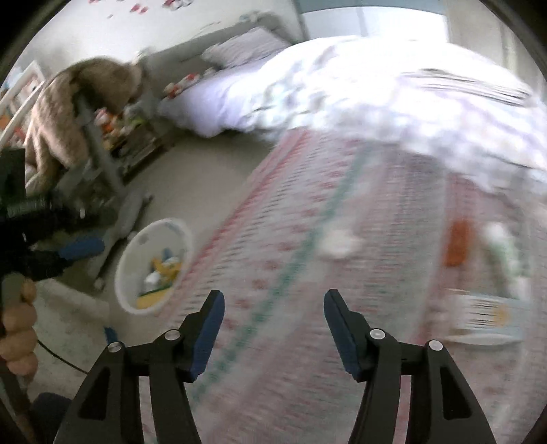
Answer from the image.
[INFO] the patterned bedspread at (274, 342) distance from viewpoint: 196 millimeters.
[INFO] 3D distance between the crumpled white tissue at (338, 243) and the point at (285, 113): 316 millimeters.
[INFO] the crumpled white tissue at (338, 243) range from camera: 239 millimeters.
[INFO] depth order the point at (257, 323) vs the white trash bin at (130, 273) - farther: The white trash bin at (130, 273).
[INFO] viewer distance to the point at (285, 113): 391 millimeters.
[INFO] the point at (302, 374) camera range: 171 millimeters.
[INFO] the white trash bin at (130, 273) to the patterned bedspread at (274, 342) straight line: 329 millimeters.
